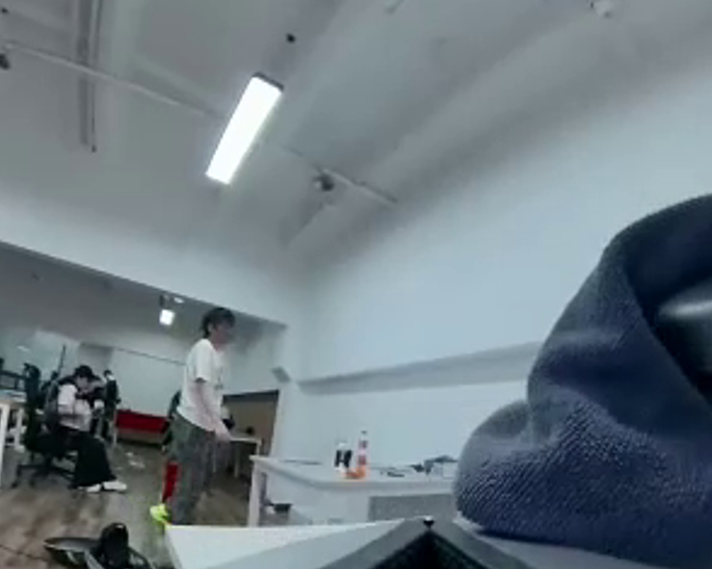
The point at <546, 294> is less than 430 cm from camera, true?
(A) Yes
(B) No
(A)
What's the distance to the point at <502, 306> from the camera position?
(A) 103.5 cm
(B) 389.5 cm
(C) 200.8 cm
(C)
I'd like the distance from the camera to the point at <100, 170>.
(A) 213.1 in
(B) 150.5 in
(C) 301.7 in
(B)
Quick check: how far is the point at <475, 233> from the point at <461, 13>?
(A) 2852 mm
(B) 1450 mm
(B)
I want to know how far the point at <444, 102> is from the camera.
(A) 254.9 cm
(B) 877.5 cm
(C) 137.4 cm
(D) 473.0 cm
(A)
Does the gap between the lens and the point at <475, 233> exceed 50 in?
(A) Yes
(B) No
(A)
